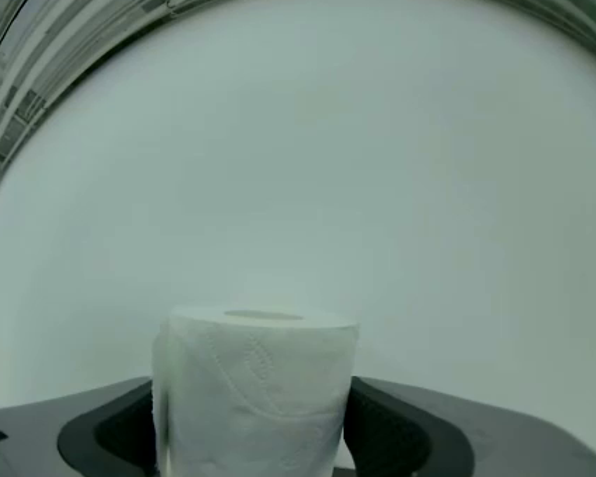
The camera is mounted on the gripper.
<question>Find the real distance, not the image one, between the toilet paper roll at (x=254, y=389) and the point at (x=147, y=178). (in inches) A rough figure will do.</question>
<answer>roughly 11 inches</answer>
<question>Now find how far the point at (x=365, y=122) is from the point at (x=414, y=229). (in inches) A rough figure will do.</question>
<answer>roughly 5 inches</answer>
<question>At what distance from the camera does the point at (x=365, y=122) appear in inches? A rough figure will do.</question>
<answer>roughly 9 inches</answer>
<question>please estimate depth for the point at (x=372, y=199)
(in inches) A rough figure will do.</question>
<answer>roughly 7 inches</answer>
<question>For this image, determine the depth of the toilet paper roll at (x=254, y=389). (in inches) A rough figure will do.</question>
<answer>roughly 2 inches</answer>
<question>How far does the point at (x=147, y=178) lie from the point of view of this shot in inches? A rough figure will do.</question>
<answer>roughly 9 inches</answer>
